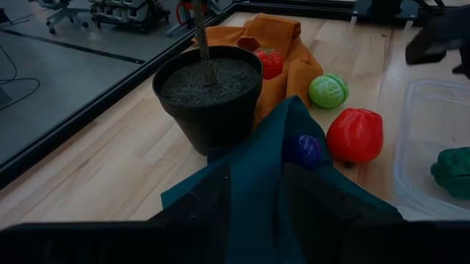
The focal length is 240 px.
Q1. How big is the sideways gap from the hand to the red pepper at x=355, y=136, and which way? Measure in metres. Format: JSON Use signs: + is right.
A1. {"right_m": 0.112}

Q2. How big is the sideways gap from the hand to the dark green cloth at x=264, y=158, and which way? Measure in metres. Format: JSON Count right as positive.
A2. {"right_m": 0.014}

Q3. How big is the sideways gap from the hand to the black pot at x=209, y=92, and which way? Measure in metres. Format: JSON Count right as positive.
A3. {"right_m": -0.040}

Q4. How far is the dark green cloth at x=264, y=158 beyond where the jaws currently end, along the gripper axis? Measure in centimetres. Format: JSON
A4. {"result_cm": 8.8}

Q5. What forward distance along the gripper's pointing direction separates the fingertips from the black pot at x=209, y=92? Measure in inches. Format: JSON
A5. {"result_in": 6.3}

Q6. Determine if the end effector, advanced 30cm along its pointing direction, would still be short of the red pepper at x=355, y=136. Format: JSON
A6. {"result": false}

